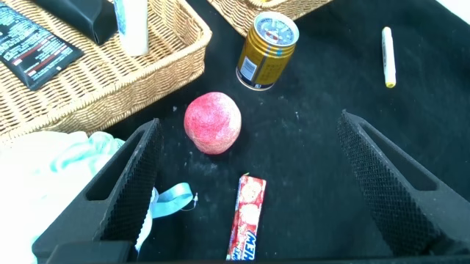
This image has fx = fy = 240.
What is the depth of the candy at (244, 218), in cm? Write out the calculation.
Physical size ≈ 2.6 cm
Edges: (234, 217), (258, 221)
Size in the image = √((258 − 234)² + (221 − 217)²) = 24 px
Distance = focal length × physical size ÷ size in the image = 240 × 2.6 ÷ 24 = 26.0 cm
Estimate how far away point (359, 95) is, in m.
0.399
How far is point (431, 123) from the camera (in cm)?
40.4
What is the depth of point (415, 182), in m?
0.082
